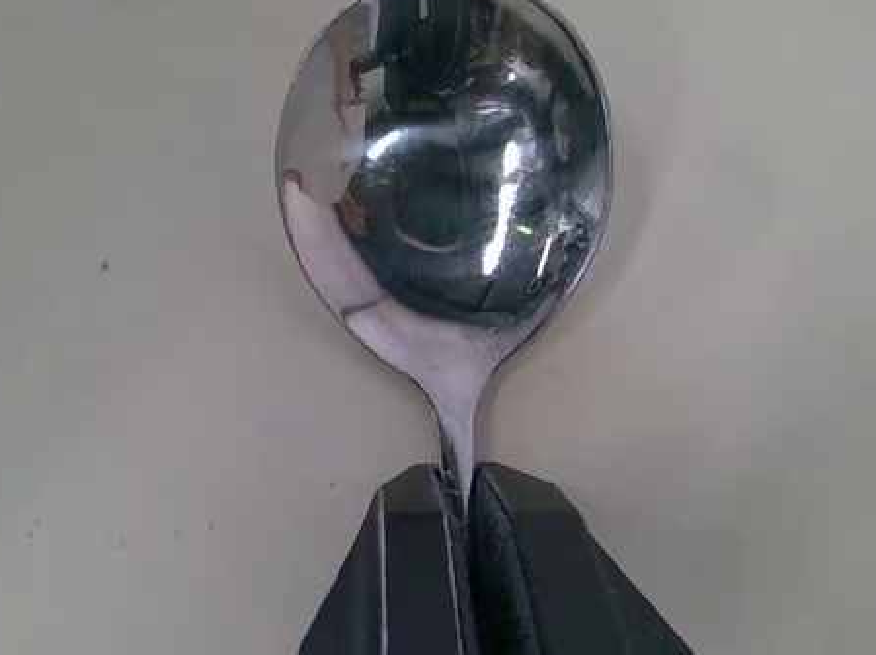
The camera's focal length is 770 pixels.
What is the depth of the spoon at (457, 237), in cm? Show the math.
Actual span ≈ 4.3 cm
Opposite edges: (278, 148), (570, 293)
Span in the image = √((570 - 278)² + (293 - 148)²) = 326 px
Distance from the camera = focal length × actual span / span in the image = 770 × 4.3 / 326 = 10.2 cm
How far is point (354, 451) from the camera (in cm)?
10.7
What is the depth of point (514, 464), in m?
0.10
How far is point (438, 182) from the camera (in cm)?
9.8
